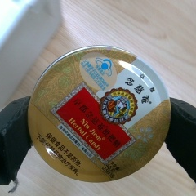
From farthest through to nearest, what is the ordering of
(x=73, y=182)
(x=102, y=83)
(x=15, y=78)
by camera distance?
(x=73, y=182), (x=15, y=78), (x=102, y=83)

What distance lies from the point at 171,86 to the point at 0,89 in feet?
0.745

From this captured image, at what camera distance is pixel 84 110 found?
0.256 ft

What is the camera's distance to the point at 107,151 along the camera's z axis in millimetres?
83

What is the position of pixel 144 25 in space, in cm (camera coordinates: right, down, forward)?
(6.1, -9.6, 24.1)

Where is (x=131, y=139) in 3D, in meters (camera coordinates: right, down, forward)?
(0.015, 0.019, 0.083)

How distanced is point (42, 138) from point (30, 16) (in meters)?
0.192

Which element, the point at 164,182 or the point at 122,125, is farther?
the point at 164,182

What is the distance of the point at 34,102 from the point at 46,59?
16.6 centimetres

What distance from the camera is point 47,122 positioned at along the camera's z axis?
78 mm

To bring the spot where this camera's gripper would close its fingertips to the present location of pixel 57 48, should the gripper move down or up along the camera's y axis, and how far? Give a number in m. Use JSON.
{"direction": "up", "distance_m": 0.071}

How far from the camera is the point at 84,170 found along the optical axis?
0.084 m

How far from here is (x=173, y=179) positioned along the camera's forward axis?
0.262 meters

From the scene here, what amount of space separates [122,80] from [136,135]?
1.04 inches

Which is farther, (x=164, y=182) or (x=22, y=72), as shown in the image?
(x=164, y=182)

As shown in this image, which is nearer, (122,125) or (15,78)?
(122,125)

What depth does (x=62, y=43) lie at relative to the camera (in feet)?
0.752

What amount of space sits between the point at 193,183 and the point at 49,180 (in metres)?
0.205

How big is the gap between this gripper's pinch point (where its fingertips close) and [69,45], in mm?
144

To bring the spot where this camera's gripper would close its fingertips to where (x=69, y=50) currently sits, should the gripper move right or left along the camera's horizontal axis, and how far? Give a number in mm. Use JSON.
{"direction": "left", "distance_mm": 36}

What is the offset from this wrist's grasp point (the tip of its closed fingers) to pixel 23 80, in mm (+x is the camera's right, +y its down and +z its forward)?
(-97, -30, 114)

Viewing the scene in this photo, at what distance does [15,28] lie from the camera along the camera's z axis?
212 mm

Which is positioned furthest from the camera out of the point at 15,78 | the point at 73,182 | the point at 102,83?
the point at 73,182

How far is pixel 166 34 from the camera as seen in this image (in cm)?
24.6

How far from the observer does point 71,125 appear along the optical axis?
0.259 ft

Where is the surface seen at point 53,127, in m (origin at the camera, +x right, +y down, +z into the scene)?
(-0.020, 0.013, 0.078)

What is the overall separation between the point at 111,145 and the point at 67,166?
23 millimetres
